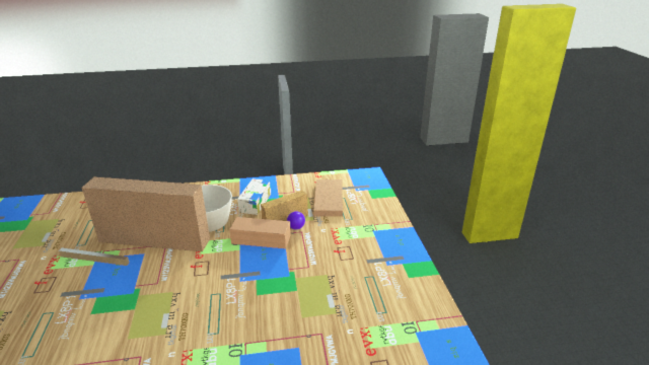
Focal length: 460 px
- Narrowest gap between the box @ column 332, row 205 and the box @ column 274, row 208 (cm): 1.3
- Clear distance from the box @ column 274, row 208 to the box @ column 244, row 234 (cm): 1.1
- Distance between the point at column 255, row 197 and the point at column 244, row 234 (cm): 12.2
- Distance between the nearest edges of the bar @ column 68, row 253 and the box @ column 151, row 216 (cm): 4.5
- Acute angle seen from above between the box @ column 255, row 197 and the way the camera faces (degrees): 14
